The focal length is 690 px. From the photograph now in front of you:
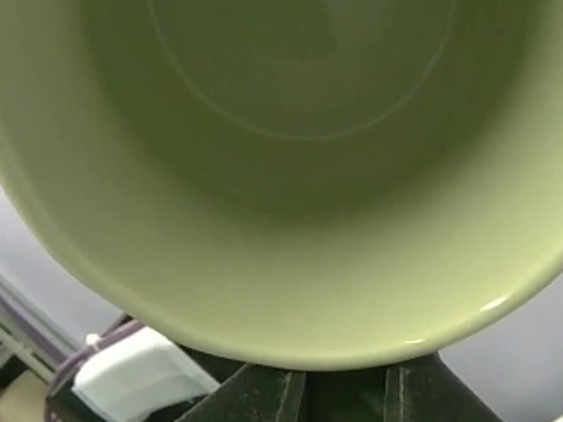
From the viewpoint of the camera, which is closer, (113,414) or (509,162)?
(509,162)

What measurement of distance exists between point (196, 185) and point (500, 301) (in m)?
0.068

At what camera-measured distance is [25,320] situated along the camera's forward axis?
86.9 cm

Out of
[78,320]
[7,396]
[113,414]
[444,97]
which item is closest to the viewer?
[444,97]

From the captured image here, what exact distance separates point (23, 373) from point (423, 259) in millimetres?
2847

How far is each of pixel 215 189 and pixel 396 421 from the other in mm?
72

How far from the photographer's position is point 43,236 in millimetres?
101

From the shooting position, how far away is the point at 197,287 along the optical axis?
11.1cm

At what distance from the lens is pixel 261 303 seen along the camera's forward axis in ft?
0.367

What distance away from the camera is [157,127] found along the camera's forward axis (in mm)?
144

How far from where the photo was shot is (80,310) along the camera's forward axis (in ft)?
2.830

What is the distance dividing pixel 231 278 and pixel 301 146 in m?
0.055

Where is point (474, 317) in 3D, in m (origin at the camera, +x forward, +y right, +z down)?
(0.097, 0.028, 0.015)

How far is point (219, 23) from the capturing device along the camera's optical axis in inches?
6.39

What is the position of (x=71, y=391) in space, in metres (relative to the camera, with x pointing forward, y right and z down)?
(0.528, -0.152, 0.132)

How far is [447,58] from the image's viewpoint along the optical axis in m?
0.158

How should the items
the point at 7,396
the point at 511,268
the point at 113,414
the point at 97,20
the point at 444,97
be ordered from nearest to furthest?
1. the point at 511,268
2. the point at 97,20
3. the point at 444,97
4. the point at 113,414
5. the point at 7,396

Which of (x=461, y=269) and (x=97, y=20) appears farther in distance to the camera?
(x=97, y=20)

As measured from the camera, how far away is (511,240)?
0.339 ft

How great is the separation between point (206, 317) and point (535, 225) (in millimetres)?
51

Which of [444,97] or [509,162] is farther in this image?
[444,97]

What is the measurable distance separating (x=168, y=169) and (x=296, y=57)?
48mm

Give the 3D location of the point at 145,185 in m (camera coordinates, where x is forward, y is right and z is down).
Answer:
(0.129, -0.024, -0.004)
